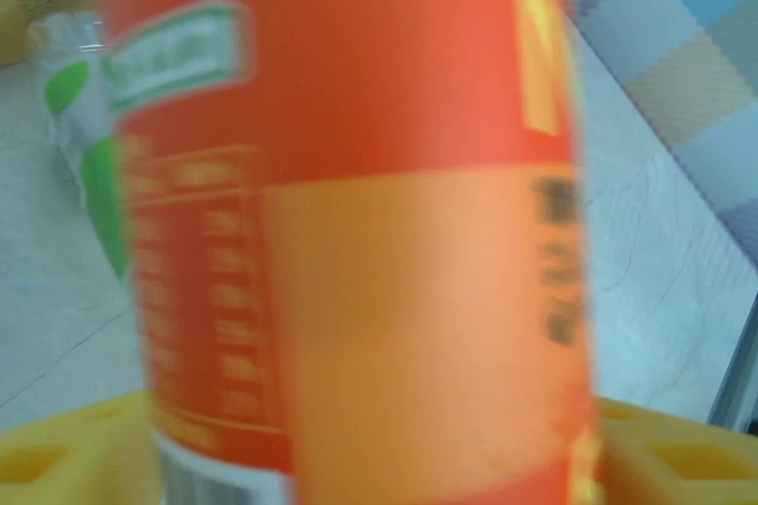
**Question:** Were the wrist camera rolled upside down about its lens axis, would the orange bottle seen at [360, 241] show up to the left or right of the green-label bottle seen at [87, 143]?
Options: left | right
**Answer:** left

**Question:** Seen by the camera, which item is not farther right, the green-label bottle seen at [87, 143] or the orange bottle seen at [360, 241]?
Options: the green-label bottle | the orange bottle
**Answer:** the green-label bottle

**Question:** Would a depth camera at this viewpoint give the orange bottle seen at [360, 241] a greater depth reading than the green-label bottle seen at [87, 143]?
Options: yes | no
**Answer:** no

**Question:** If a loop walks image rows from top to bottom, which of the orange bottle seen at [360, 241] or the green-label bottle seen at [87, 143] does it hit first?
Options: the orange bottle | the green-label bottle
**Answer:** the green-label bottle

